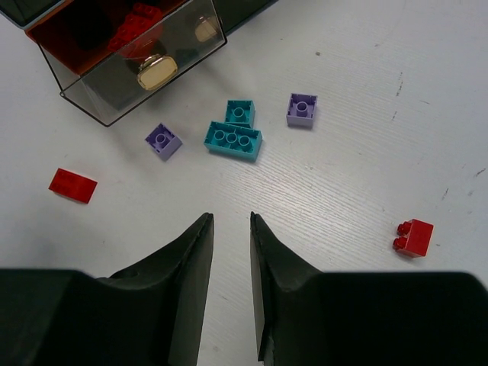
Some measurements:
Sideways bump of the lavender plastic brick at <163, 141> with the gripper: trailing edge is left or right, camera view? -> right
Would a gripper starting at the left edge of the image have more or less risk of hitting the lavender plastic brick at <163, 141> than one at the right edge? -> more
